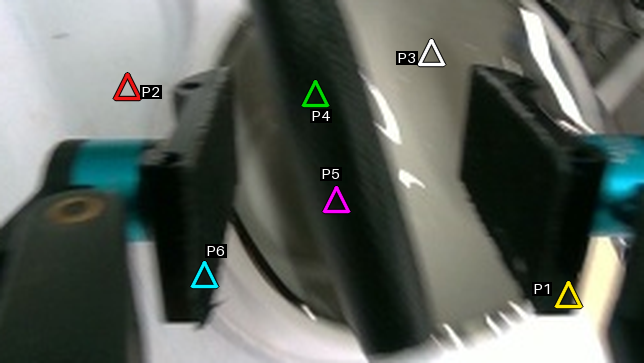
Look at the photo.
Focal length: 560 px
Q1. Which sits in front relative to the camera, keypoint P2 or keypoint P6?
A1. Keypoint P6.

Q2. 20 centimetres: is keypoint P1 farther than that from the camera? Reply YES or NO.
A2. NO.

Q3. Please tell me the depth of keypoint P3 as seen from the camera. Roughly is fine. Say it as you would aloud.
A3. Eighteen centimetres.

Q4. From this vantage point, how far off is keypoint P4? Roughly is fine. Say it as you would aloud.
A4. Twelve centimetres.

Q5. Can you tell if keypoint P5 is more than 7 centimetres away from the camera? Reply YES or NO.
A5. YES.

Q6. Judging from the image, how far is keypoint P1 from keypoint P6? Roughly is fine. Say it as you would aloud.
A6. Six centimetres.

